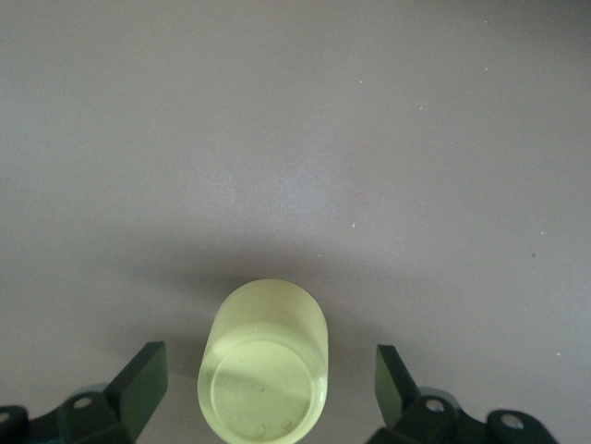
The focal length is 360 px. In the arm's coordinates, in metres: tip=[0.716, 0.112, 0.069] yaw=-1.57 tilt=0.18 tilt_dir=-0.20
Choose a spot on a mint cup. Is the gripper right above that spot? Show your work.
Mint cup: pixel (263, 372)
Spot straight below the gripper: (274, 353)
Offset right in the picture: about -0.004 m
Offset up in the picture: about -0.004 m
Picture right, in the arm's axes = (cos(yaw), sin(yaw)) = (cos(-1.57), sin(-1.57)) = (0.001, -1.000)
Picture up, in the arm's axes = (-sin(yaw), cos(yaw)) = (1.000, 0.001)
Move = offset right * picture right + offset up * picture up = -0.004 * (0.001, -1.000) + (-0.004) * (1.000, 0.001) = (-0.004, 0.004) m
Target = tip + move = (0.716, 0.112) + (-0.004, 0.004) = (0.712, 0.116) m
Length of the move = sqrt((-0.004)^2 + 0.004^2) = 0.006 m
Lined up (within 0.02 m)? 0.006 < 0.02, so yes
